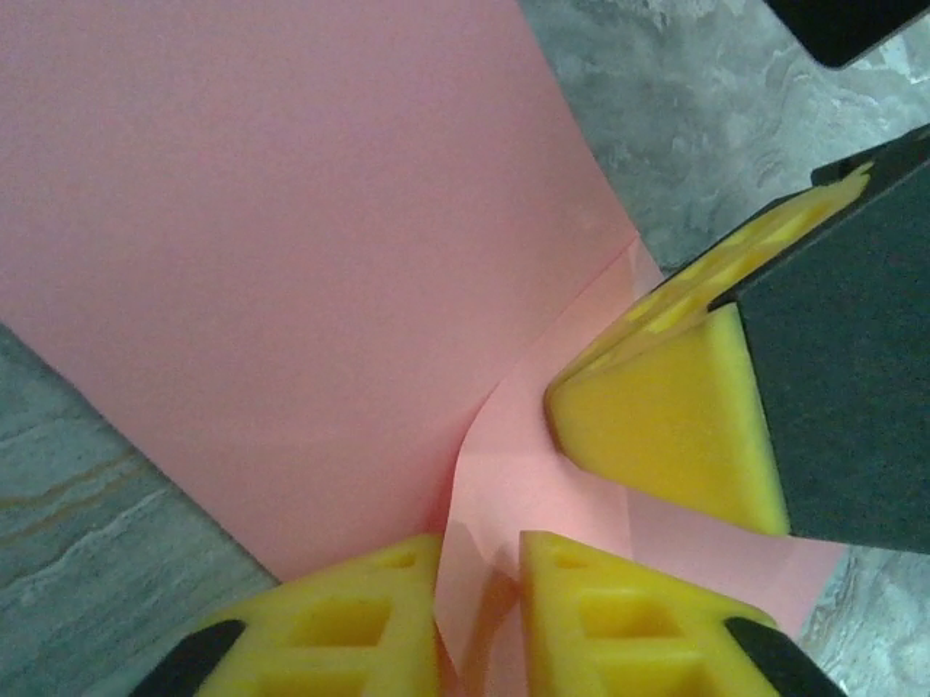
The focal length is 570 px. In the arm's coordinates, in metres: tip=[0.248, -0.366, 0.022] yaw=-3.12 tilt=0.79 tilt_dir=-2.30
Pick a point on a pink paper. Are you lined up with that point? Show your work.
Pink paper: at (291, 262)
Spot straight below the gripper: (471, 560)
Error right in the picture ≈ -0.031 m
Error up in the picture ≈ 0.048 m
Picture right, in the arm's axes = (cos(yaw), sin(yaw)) = (cos(-3.12), sin(-3.12)) = (-1.000, -0.022)
Picture up, in the arm's axes = (-sin(yaw), cos(yaw)) = (0.022, -1.000)
Move = error right · picture right + error up · picture up = -0.031 · (-1.000, -0.022) + 0.048 · (0.022, -1.000) = (0.032, -0.047) m
New position = tip + move = (0.248, -0.366) + (0.032, -0.047) = (0.280, -0.413) m
Distance to move = √(0.032² + (-0.047)²) = 0.057 m
Lined up (within 0.02 m)? 0.057 ≥ 0.02, so no
